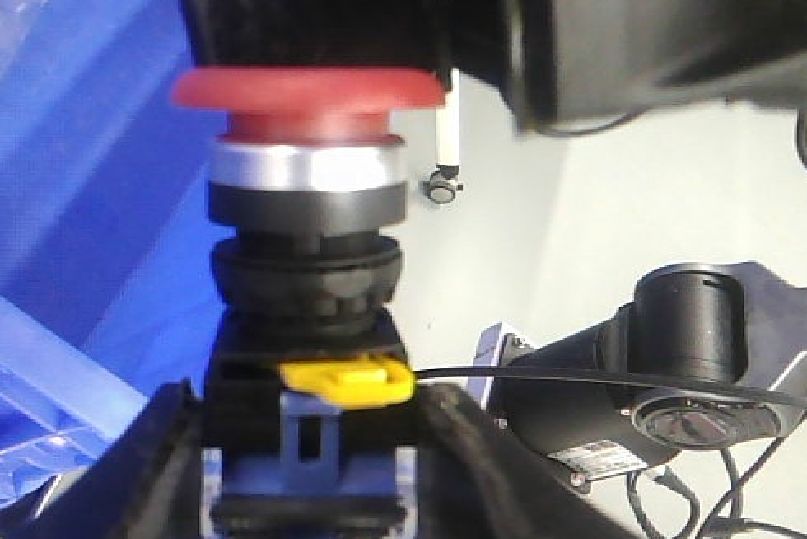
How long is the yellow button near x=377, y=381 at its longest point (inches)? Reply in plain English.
Physically, the yellow button near x=377, y=381 is about 0.7 inches in length.
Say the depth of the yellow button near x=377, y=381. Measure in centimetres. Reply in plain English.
The estimated depth of the yellow button near x=377, y=381 from the camera is 11.3 centimetres.
